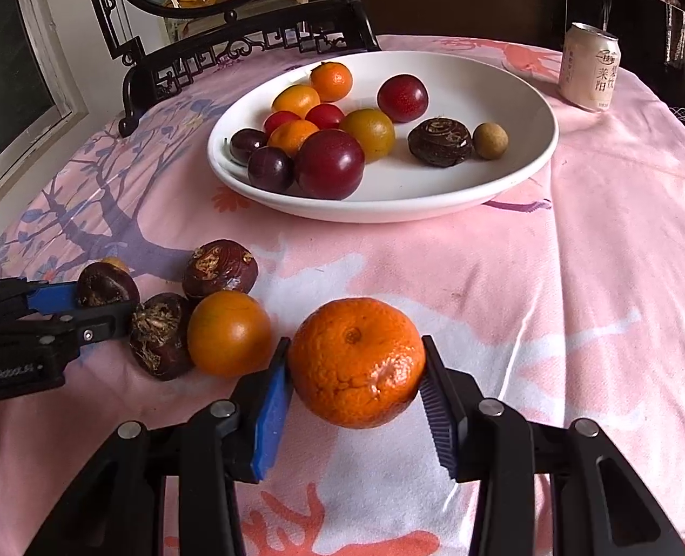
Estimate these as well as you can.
What's the distance from my viewpoint to the tangerine located at 356,361, in centimetres? -> 9.4 centimeters
What distance separates the tangerine located at 356,361 from the bowl located at 525,168, in centimetres? -> 12.4 centimeters
Is the spot at 484,166 further away from the camera than the bowl located at 525,168? -> Yep
distance camera the spot at 464,182
In centimetres, please. -> 18.3 centimeters
How far do you reckon the spot at 616,432 is from the spot at 455,455, in centimetres? -> 8.8 centimeters
With the spot at 455,455 as zero, what's the depth of the spot at 485,368, in centimetres? -> 5.3 centimeters
At what distance from the camera does the spot at 629,241 appear, in centimetres? -> 14.1 centimeters
